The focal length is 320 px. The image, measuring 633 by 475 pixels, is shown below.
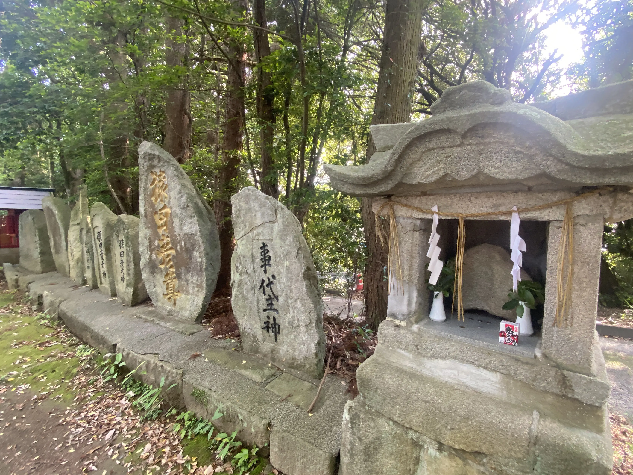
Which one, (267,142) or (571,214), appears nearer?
(571,214)

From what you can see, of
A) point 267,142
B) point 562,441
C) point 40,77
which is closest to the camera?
point 562,441

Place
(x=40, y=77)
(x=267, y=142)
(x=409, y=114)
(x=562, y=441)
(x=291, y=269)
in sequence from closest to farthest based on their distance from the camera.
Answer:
(x=562, y=441) < (x=291, y=269) < (x=409, y=114) < (x=267, y=142) < (x=40, y=77)

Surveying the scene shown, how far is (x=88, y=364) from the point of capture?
4.67m

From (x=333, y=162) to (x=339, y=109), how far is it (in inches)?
38.2

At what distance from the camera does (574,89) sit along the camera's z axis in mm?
7544

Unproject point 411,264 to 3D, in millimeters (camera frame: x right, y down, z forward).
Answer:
(675, 193, 2189)

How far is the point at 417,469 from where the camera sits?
77.5 inches

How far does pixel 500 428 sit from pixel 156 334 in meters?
4.13

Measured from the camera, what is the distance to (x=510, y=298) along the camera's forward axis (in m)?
2.17

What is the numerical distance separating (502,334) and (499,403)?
1.31 ft

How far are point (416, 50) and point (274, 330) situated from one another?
3.98m

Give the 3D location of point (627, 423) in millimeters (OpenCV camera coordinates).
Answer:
(3615, 2157, 3380)

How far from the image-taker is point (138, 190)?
1011 centimetres

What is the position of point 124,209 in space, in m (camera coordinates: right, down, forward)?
(-5.16, -0.75, 9.04)

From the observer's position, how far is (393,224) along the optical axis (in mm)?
2219

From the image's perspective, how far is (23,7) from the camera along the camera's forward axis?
8698mm

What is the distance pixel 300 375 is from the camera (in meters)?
3.22

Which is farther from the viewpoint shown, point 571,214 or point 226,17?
point 226,17

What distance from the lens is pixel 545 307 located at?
5.63 feet

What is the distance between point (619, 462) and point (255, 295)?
3846mm

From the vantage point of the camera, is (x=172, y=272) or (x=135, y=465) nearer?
(x=135, y=465)

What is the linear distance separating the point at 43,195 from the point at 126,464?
1084 cm
